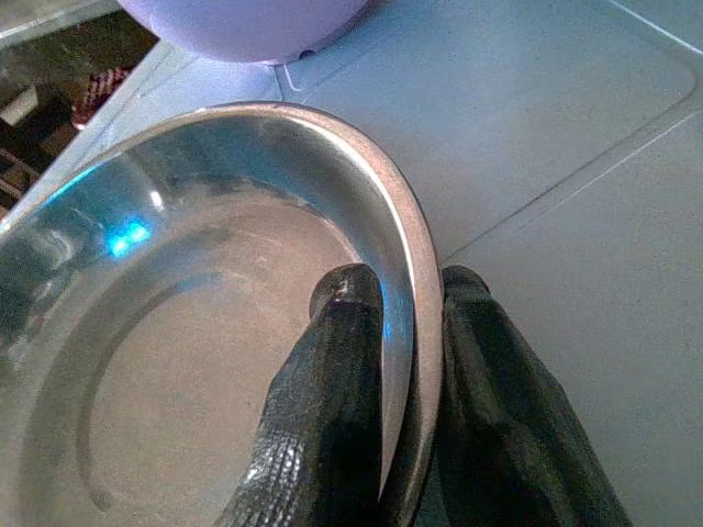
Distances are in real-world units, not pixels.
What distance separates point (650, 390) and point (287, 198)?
0.11 metres

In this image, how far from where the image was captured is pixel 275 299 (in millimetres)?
137

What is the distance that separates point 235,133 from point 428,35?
0.08m

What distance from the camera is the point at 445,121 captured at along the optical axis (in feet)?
0.46

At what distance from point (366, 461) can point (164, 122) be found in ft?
0.45

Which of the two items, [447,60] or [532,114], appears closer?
[532,114]

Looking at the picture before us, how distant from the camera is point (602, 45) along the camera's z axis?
127 mm

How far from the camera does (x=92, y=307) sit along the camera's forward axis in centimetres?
16.5

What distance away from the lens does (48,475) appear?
13.6 cm

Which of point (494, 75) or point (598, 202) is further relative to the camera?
point (494, 75)

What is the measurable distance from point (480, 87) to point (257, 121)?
0.235 ft

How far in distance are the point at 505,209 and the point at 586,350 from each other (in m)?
0.04

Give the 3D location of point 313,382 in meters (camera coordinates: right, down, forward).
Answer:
(-0.005, 0.018, 0.062)

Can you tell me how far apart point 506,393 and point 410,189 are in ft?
0.18

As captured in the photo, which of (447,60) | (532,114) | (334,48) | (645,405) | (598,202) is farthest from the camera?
(334,48)

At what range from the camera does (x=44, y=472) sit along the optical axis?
137 millimetres

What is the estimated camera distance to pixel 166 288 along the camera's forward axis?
0.16 m

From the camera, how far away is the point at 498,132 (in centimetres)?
12.9

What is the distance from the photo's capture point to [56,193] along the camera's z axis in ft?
0.54

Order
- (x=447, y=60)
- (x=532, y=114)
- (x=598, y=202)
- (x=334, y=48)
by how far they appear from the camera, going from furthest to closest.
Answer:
1. (x=334, y=48)
2. (x=447, y=60)
3. (x=532, y=114)
4. (x=598, y=202)

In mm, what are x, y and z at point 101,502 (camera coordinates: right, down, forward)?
(-71, 70, 126)

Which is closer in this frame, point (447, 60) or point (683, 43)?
point (683, 43)

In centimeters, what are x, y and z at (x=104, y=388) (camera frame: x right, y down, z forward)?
(-8.1, 4.3, 14.7)
